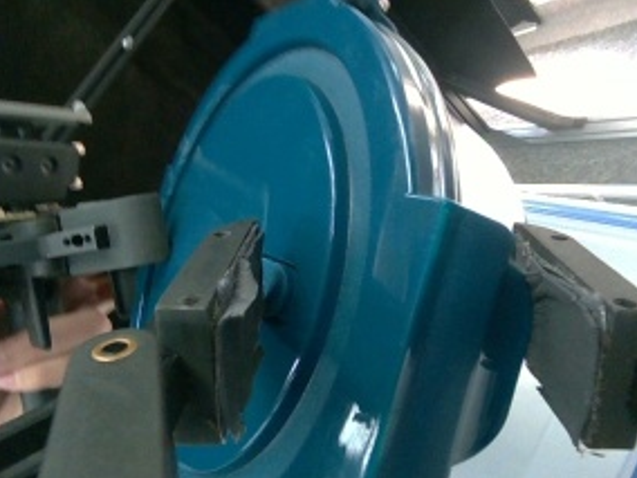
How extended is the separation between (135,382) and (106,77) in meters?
1.162

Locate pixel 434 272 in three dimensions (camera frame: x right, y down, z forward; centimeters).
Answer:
(1.6, 0.5, 6.8)

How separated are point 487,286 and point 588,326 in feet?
0.051

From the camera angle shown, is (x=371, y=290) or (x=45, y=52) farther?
(x=45, y=52)

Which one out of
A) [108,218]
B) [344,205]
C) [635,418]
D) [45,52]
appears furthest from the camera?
[45,52]

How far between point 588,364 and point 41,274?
179mm

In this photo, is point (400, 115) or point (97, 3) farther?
point (97, 3)

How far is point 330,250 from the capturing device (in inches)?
3.48

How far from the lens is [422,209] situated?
0.071 meters

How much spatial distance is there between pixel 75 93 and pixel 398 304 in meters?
1.161

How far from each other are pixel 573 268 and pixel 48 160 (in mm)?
252

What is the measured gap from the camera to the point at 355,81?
9.4cm

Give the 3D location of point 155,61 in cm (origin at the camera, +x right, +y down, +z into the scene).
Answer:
(-37.9, -41.6, 115.5)

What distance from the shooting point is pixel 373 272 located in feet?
0.260

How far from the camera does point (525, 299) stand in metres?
0.084

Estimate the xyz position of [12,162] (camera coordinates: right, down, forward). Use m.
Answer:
(-0.142, -0.036, 0.232)

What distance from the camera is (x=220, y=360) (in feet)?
0.228

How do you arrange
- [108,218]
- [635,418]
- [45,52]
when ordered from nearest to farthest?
[635,418]
[108,218]
[45,52]

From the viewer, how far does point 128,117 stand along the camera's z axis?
1.146 meters

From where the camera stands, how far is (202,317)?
0.216 feet

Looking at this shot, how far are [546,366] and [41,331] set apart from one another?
186mm

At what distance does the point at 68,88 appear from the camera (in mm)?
1058

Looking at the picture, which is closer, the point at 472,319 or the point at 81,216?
the point at 472,319
